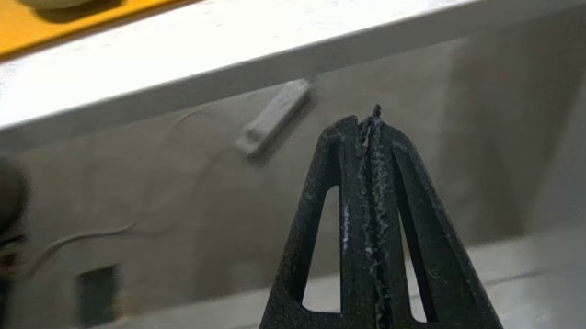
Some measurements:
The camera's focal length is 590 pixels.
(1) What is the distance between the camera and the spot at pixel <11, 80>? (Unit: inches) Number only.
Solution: 18.2
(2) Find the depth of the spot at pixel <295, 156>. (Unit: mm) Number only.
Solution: 1366
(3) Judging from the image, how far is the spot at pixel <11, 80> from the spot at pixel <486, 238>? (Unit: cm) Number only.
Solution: 92.5
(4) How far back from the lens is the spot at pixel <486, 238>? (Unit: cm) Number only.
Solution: 114.1
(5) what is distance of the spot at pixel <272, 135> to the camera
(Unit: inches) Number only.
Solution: 55.2
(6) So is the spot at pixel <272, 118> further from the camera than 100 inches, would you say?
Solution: No
